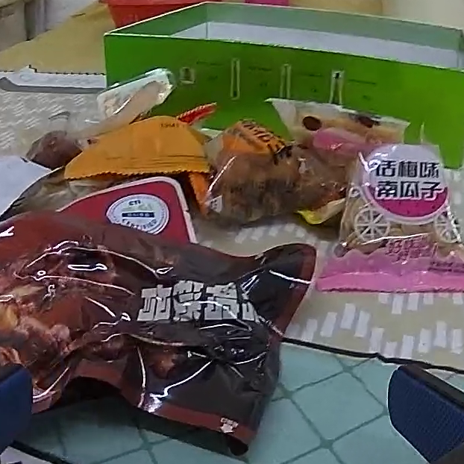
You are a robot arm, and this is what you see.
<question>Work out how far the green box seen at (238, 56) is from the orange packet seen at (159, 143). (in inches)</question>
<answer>~5.1 inches</answer>
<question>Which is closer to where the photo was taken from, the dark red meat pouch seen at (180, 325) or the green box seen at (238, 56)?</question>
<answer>The dark red meat pouch</answer>
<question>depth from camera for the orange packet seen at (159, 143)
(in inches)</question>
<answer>~11.0 inches</answer>
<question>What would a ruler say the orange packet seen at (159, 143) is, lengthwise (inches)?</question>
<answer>~2.4 inches</answer>
